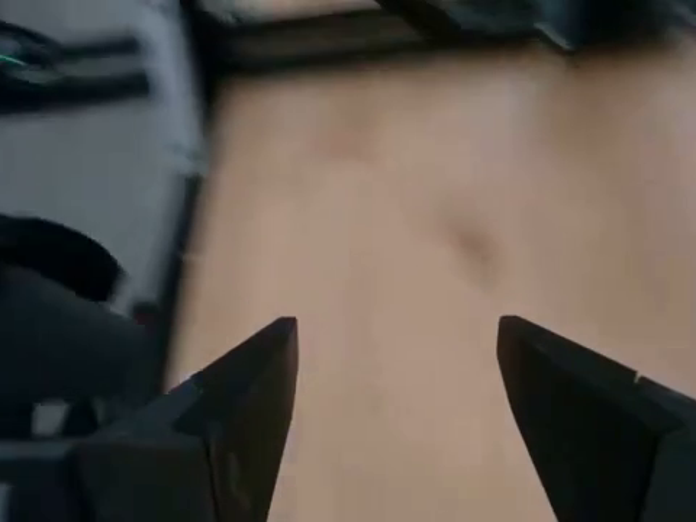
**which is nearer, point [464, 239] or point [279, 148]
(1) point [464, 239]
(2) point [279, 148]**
1

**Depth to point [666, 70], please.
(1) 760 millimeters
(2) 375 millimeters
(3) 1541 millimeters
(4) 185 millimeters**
2

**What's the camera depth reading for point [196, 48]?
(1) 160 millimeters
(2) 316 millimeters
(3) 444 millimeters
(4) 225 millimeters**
3

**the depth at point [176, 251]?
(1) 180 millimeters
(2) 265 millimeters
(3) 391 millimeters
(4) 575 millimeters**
3

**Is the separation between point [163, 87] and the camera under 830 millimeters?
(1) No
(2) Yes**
2

